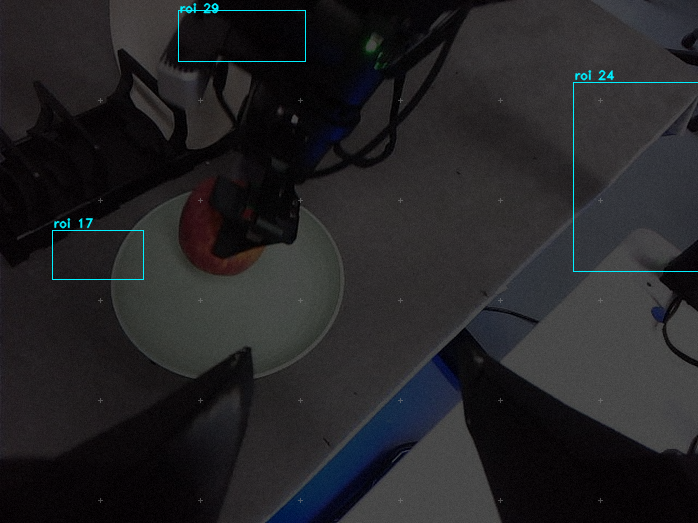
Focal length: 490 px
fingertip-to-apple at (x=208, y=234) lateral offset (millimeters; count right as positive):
-122
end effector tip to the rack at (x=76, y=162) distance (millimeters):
448
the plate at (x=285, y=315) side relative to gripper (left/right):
left
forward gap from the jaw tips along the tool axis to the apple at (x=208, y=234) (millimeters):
276
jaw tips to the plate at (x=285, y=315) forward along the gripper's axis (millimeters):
290
